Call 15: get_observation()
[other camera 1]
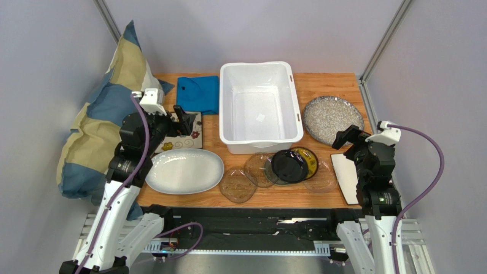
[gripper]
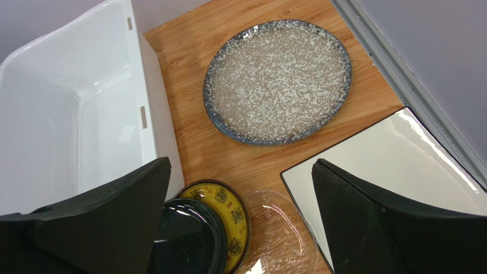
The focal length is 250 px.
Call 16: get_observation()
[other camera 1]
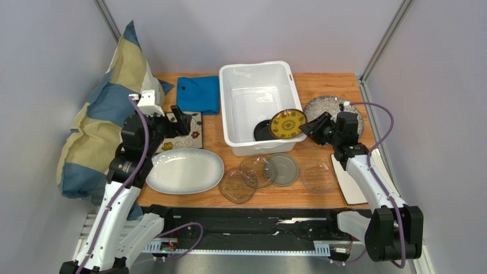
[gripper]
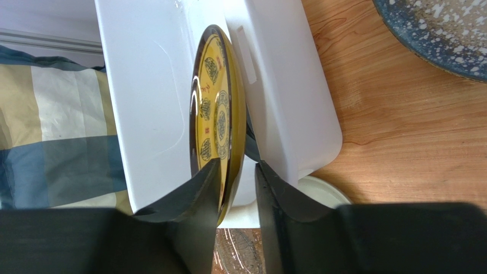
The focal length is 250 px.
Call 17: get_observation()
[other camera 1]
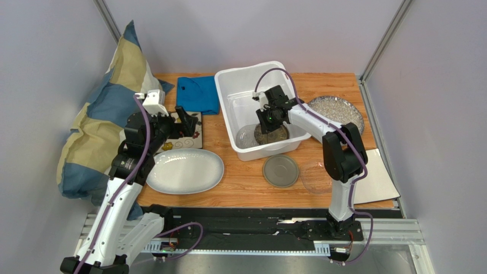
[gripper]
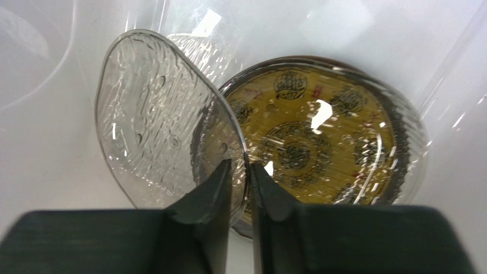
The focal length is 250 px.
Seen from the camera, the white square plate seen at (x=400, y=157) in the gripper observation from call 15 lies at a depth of 35.6 cm.
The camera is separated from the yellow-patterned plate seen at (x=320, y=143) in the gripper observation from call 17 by 16.5 cm.
